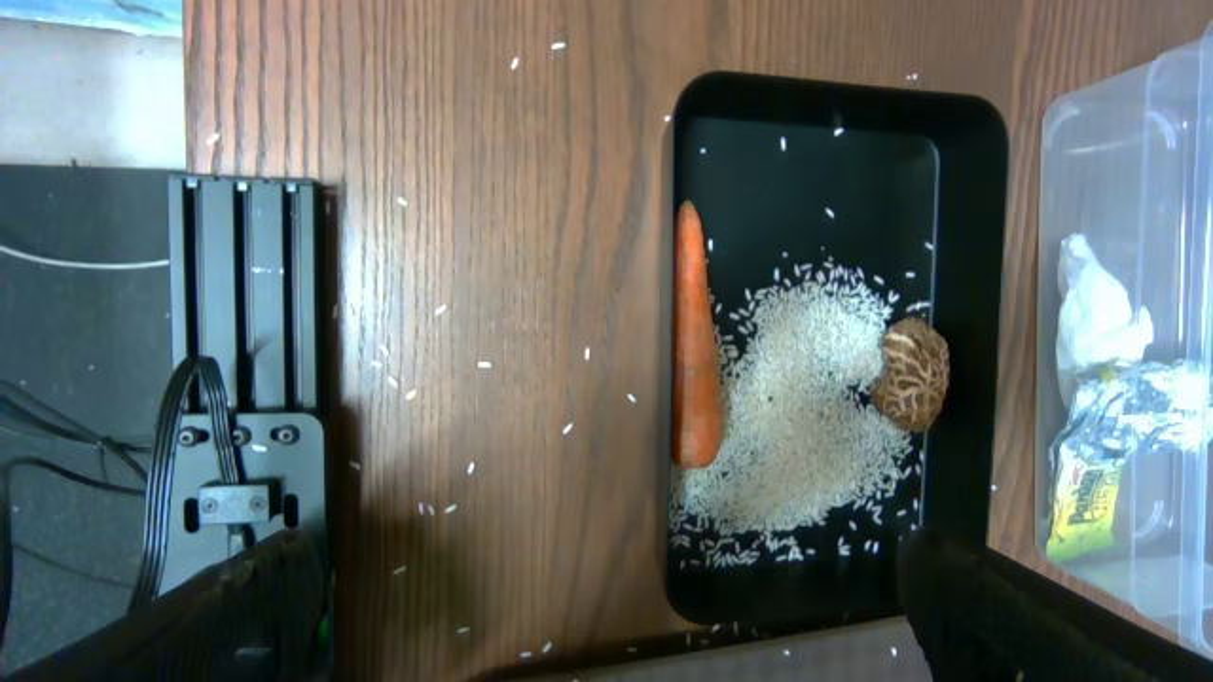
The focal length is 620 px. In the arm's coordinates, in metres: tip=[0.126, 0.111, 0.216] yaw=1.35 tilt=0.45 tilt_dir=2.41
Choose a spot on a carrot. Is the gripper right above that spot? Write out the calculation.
Carrot: at (696, 366)
Where the gripper would land: (508, 376)
Offset right in the image ≈ 0.091 m
Offset up in the image ≈ 0.007 m
Image right, in the arm's axes = (cos(yaw), sin(yaw)) = (cos(1.35), sin(1.35)) = (0.219, 0.976)
Image up, in the arm's axes = (-sin(yaw), cos(yaw)) = (-0.976, 0.219)
Move = offset right * image right + offset up * image up = 0.091 * (0.219, 0.976) + 0.007 * (-0.976, 0.219) = (0.013, 0.090) m
Goal = tip + move = (0.126, 0.111) + (0.013, 0.090) = (0.139, 0.201) m
Length of the move = sqrt(0.013^2 + 0.090^2) = 0.091 m
Lined up (within 0.02 m)? 0.091 >= 0.02, so no
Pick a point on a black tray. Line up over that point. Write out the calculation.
Black tray: at (906, 173)
Where the gripper would land: (508, 376)
Offset right in the image ≈ 0.224 m
Offset up in the image ≈ 0.114 m
Image right, in the arm's axes = (cos(yaw), sin(yaw)) = (cos(1.35), sin(1.35)) = (0.219, 0.976)
Image up, in the arm's axes = (-sin(yaw), cos(yaw)) = (-0.976, 0.219)
Move = offset right * image right + offset up * image up = 0.224 * (0.219, 0.976) + 0.114 * (-0.976, 0.219) = (-0.062, 0.244) m
Goal = tip + move = (0.126, 0.111) + (-0.062, 0.244) = (0.064, 0.355) m
Length of the move = sqrt((-0.062)^2 + 0.244^2) = 0.252 m
Already lined up (within 0.02 m)? 0.252 >= 0.02, so no
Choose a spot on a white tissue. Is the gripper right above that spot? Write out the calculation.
White tissue: at (1105, 334)
Where the gripper would land: (508, 376)
Offset right in the image ≈ 0.347 m
Offset up in the image ≈ 0.023 m
Image right, in the arm's axes = (cos(yaw), sin(yaw)) = (cos(1.35), sin(1.35)) = (0.219, 0.976)
Image up, in the arm's axes = (-sin(yaw), cos(yaw)) = (-0.976, 0.219)
Move = offset right * image right + offset up * image up = 0.347 * (0.219, 0.976) + 0.023 * (-0.976, 0.219) = (0.054, 0.344) m
Goal = tip + move = (0.126, 0.111) + (0.054, 0.344) = (0.180, 0.455) m
Length of the move = sqrt(0.054^2 + 0.344^2) = 0.348 m
Lined up (within 0.02 m)? 0.348 >= 0.02, so no
